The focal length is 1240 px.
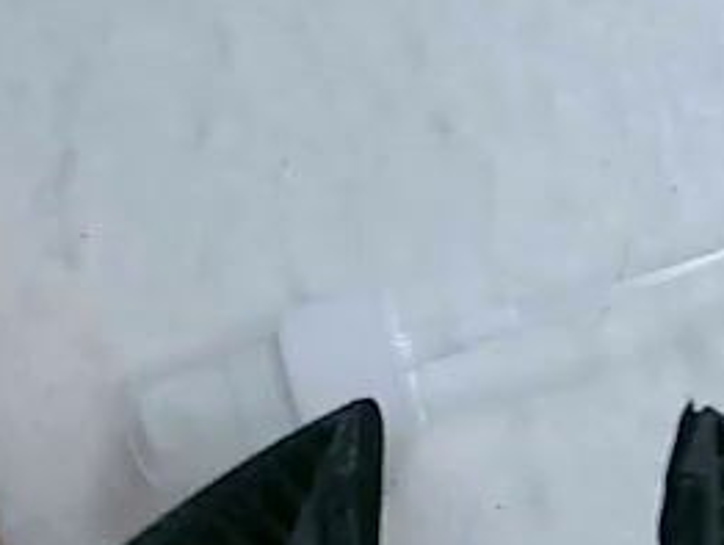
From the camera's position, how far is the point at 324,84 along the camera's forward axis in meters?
0.234

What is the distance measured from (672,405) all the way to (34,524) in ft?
0.335

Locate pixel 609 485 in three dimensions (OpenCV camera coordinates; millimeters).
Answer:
(39, 33, 191)

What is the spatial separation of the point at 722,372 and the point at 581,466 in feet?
0.093

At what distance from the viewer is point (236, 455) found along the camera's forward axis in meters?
0.198

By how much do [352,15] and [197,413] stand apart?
0.085 meters

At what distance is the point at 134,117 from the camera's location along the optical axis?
23.4cm

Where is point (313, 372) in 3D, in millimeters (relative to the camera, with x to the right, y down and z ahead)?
(-8, 16, 204)

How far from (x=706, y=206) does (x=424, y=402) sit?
0.199ft

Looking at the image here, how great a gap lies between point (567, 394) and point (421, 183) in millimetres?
48

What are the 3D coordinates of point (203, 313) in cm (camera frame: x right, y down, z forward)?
(-2.7, 0.7, 21.3)

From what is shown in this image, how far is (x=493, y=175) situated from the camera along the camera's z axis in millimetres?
220

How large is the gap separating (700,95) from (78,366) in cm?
11.9

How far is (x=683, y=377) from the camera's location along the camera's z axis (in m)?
0.198

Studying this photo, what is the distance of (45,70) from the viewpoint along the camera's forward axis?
242 millimetres

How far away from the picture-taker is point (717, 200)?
213mm

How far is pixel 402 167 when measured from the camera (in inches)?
8.79

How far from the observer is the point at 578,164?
0.721ft
